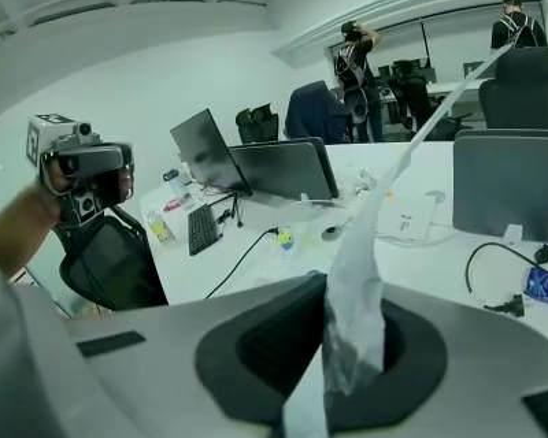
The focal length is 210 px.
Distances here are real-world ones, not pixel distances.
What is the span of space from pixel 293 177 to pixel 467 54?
3358mm

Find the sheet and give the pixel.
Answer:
(358,268)

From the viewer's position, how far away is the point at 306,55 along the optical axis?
3.17 metres

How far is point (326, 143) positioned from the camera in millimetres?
1421

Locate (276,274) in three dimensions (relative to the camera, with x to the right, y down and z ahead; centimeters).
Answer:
(0.3, 14.4, 55.4)

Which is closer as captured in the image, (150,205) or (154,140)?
(150,205)

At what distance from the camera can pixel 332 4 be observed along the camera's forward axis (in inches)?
81.38

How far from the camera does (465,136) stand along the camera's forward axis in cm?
25.6

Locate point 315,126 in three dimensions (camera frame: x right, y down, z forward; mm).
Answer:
(288, -671, 1390)

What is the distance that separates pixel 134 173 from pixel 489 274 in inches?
128.04

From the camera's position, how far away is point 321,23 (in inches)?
86.69

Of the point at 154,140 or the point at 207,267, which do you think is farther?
the point at 154,140

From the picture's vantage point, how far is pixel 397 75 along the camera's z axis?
1.32m

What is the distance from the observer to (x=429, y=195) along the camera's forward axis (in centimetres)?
53.2

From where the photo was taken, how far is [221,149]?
0.76 meters

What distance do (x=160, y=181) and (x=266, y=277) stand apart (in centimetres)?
271.8

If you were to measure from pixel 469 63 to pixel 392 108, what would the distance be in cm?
139.7

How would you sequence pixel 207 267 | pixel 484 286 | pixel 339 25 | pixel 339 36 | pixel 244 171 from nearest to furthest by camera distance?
1. pixel 484 286
2. pixel 207 267
3. pixel 244 171
4. pixel 339 25
5. pixel 339 36
